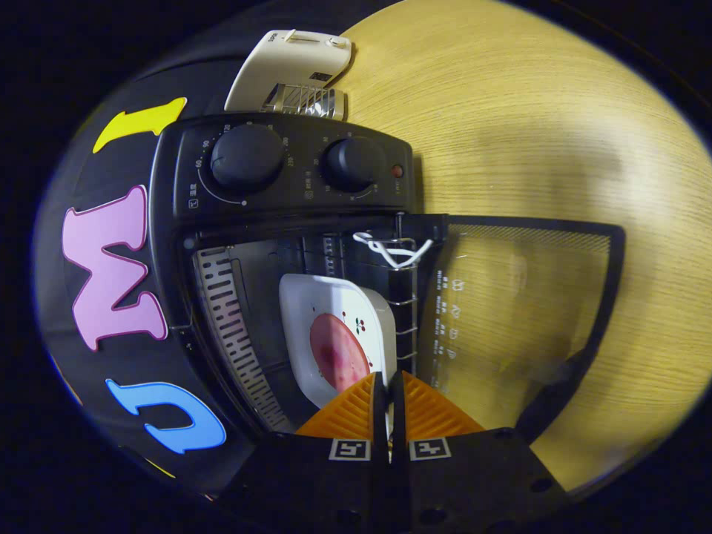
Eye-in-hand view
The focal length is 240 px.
The scene depth at the wooden table at (563, 148) is 3.6 inches.
From the camera's viewpoint, the farther of the spot at (498, 167) and the spot at (580, 266) is the spot at (498, 167).
The range from the camera to the spot at (485, 271) is 6.0 inches.
The range from the camera to the spot at (348, 397) is 4.4 inches.
The estimated depth of the spot at (290, 143) from the camera is 4.6 inches.
The distance between the lens and the spot at (582, 349) is 3.9 inches.
The z-distance from the camera to the spot at (477, 314) is 6.2 inches.
